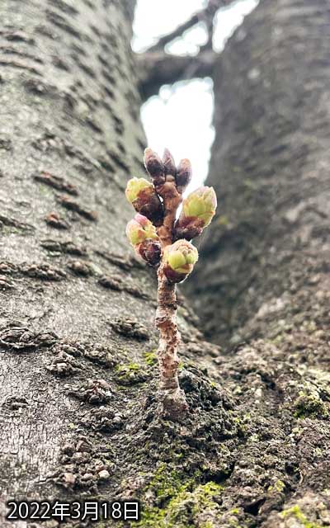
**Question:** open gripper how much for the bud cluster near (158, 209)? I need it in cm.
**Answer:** Approx. 1.5 cm

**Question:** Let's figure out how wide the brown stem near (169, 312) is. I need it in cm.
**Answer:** Approx. 0.3 cm

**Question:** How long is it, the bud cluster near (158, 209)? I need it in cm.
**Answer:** Approx. 2.2 cm

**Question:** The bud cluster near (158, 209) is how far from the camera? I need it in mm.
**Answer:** Approx. 133 mm

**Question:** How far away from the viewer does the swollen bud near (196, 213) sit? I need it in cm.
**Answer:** Approx. 12.9 cm

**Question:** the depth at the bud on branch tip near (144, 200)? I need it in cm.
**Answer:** Approx. 13.2 cm

